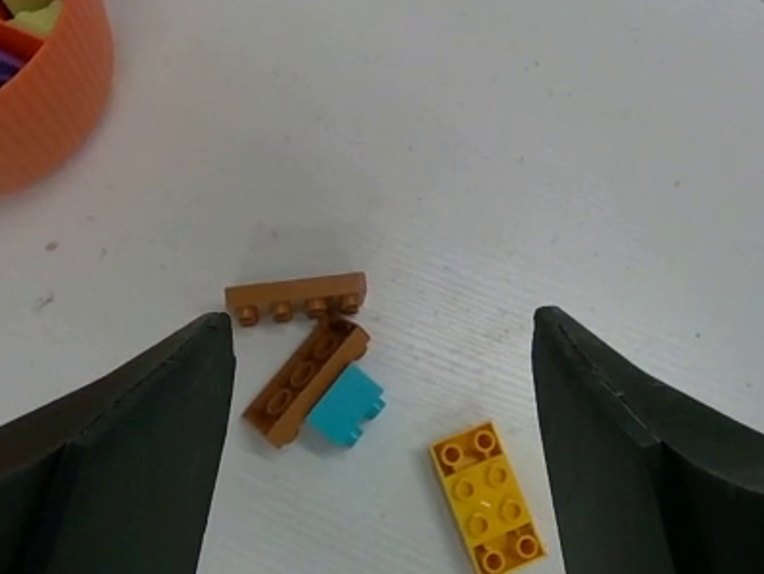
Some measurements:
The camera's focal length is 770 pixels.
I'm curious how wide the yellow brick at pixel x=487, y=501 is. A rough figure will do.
3 cm
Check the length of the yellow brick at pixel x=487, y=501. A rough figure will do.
6 cm
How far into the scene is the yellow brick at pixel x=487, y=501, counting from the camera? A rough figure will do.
33 cm
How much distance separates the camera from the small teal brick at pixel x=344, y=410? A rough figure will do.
33 cm
